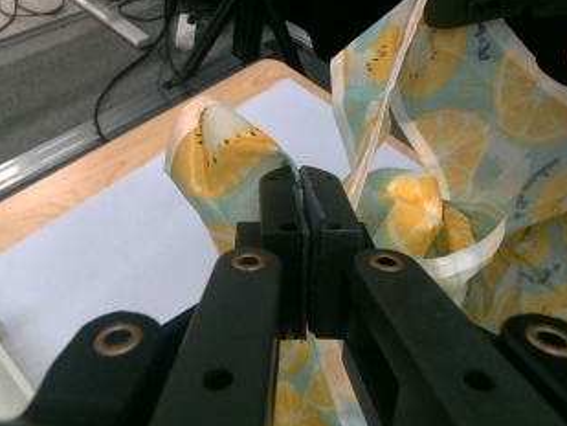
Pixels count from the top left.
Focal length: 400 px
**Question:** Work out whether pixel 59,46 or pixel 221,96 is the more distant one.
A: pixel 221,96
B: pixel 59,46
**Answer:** B

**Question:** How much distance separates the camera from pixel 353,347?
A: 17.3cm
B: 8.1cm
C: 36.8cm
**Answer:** B

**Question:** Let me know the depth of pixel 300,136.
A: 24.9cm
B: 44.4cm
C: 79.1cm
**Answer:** B

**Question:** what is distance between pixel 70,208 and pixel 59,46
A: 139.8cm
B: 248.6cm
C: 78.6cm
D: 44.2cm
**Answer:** A

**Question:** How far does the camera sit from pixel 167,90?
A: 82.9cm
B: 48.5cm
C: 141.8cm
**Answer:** C

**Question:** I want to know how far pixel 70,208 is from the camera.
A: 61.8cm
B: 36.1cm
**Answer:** B

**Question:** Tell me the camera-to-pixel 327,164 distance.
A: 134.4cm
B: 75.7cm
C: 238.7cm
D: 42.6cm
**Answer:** D

